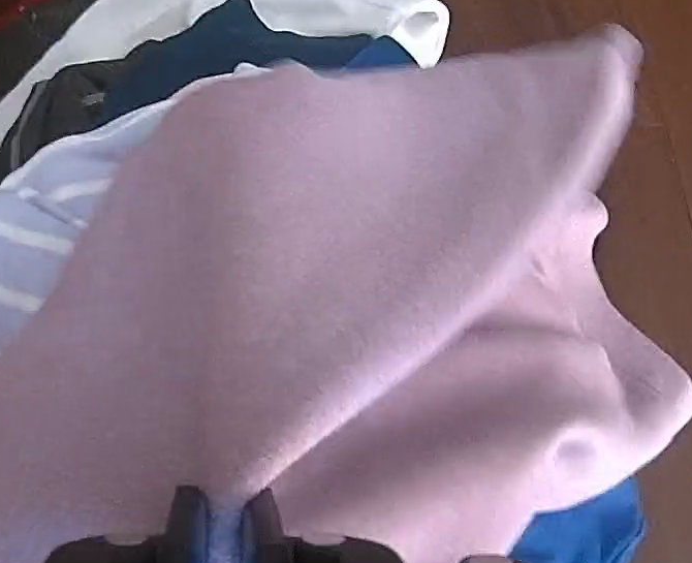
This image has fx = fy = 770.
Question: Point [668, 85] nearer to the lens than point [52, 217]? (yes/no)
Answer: No

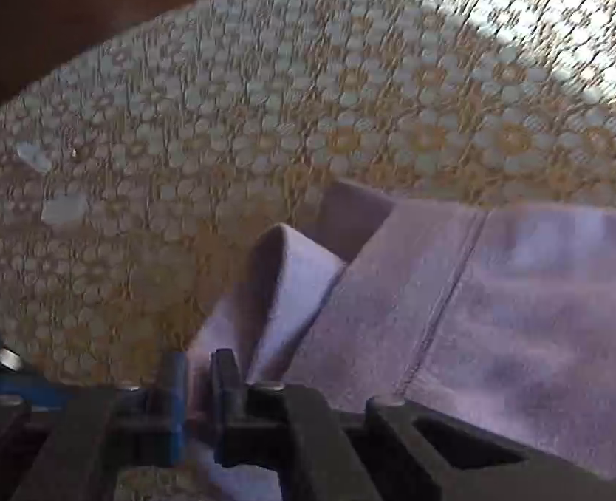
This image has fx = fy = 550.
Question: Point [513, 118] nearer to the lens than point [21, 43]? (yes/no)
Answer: Yes

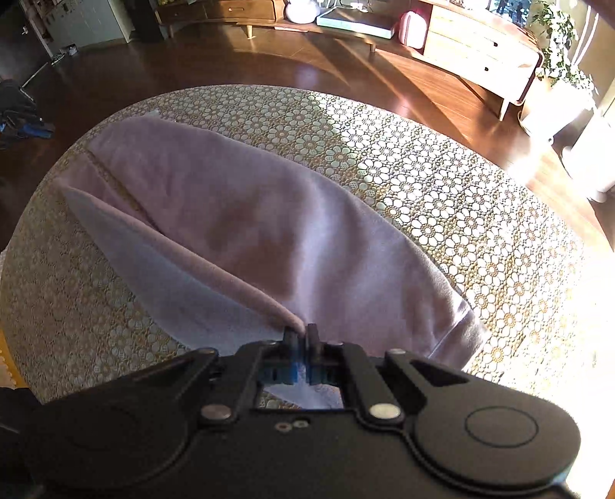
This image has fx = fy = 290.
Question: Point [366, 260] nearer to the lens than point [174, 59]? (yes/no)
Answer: Yes

